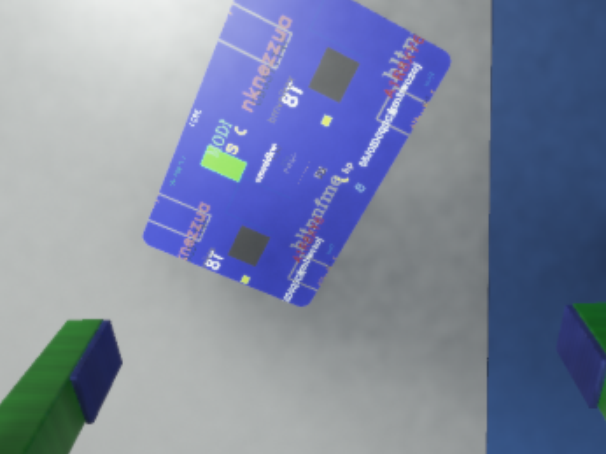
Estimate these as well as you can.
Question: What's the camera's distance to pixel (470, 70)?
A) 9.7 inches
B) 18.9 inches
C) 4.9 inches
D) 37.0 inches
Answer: C

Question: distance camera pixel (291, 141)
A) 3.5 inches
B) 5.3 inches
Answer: B

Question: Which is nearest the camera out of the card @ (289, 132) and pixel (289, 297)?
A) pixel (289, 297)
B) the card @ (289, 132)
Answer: B

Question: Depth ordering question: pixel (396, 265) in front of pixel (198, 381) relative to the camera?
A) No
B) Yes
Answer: B

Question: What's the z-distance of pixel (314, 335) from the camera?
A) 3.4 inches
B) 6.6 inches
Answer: B

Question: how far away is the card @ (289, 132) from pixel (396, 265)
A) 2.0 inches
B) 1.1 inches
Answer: A

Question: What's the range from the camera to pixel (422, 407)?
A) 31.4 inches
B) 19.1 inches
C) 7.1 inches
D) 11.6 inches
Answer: C

